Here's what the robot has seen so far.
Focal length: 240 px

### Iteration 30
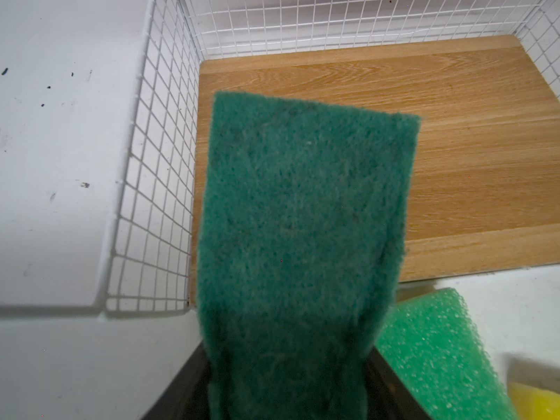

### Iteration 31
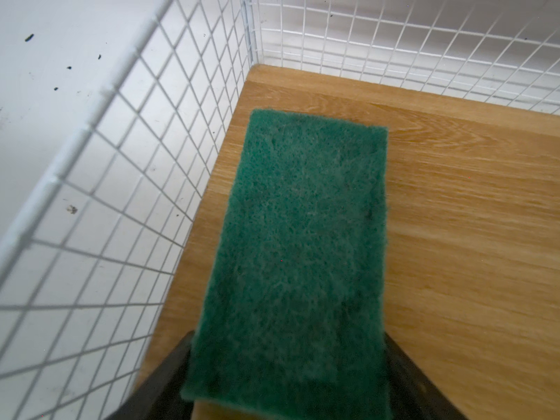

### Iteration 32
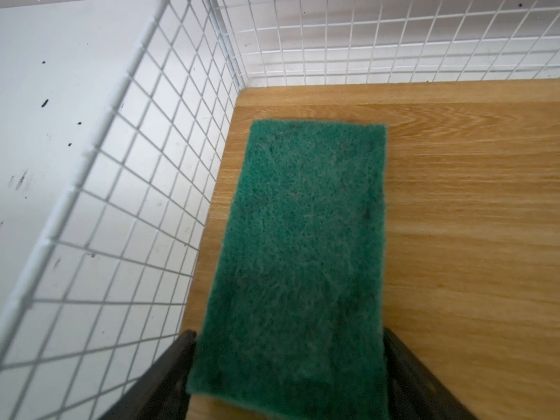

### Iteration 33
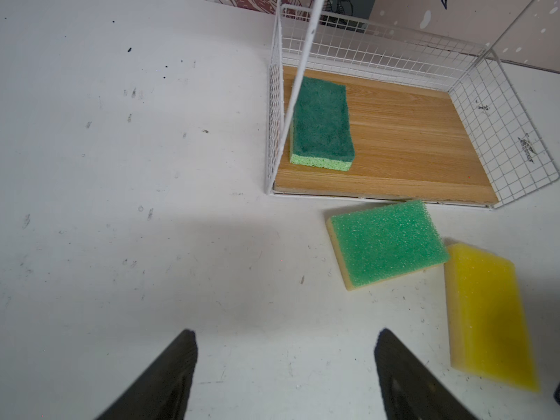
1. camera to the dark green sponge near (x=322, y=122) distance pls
Around 27.3 centimetres.
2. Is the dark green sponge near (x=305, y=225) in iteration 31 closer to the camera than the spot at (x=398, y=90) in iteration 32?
Yes.
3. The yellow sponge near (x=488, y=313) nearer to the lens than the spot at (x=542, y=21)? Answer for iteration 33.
Yes.
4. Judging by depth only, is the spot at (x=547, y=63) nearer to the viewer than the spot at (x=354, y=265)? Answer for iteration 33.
No.
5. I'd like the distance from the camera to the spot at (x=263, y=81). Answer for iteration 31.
Around 15.3 centimetres.
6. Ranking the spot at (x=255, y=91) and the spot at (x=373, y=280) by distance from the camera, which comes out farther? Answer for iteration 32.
The spot at (x=255, y=91).
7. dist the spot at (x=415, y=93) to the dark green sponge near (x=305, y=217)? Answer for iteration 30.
Around 17.8 centimetres.
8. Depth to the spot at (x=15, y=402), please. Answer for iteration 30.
Around 14.0 centimetres.
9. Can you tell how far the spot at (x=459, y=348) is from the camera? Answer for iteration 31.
Around 10.1 centimetres.
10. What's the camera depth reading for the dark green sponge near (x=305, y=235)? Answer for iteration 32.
Around 9.9 centimetres.
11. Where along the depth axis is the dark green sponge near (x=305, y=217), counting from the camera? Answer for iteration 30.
Around 7.7 centimetres.
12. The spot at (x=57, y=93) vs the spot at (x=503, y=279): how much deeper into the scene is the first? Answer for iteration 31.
Around 6.2 centimetres.
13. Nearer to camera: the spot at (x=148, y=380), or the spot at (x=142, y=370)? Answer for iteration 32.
The spot at (x=148, y=380).
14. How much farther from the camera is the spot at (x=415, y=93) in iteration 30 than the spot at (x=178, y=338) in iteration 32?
10.2 centimetres.
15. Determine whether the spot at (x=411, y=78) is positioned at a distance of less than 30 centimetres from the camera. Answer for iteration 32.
Yes.
